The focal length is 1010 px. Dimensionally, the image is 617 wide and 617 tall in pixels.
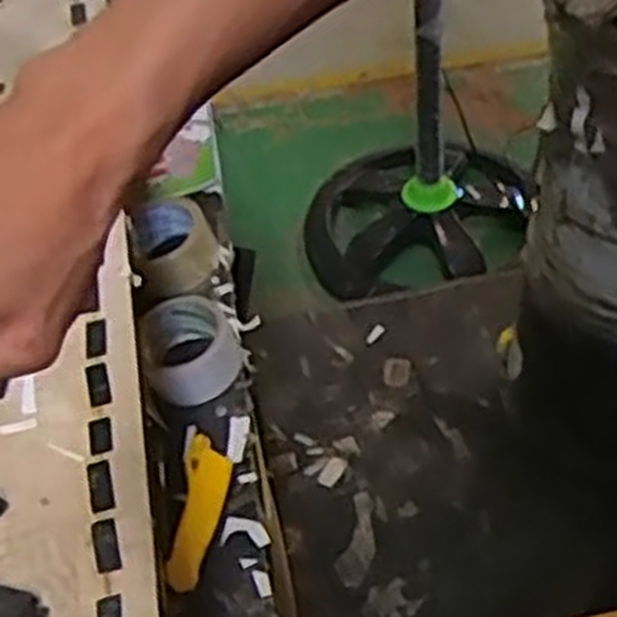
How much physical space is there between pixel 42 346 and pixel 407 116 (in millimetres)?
2150

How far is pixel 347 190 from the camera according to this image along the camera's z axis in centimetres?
211.5

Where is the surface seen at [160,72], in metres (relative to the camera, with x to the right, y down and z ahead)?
(-0.051, -0.081, 0.358)

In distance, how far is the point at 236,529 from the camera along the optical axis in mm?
885

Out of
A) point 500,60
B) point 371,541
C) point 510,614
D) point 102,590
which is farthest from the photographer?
point 500,60

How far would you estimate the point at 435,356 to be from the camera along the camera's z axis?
1671 millimetres

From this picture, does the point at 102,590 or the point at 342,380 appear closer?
the point at 102,590

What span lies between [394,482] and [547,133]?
0.621 m

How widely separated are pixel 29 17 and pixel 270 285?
0.946 metres

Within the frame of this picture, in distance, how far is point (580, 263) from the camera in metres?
1.163

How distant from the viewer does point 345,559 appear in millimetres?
1421

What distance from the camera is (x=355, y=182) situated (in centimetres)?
212.6

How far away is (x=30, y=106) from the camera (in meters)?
0.359

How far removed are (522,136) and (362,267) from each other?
50.6 centimetres

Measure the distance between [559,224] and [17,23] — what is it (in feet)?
2.122

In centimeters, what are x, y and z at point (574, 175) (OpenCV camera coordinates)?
(29.0, -14.5, 109.4)

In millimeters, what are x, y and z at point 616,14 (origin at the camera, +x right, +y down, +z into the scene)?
(270, -258, 890)

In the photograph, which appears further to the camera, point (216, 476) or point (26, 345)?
point (216, 476)

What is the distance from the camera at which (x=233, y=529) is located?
88.4 cm

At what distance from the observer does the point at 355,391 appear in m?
1.630

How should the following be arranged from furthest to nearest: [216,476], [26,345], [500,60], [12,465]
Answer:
[500,60] > [216,476] > [12,465] > [26,345]

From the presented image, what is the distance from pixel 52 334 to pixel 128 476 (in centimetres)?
36.2

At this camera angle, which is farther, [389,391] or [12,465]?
[389,391]
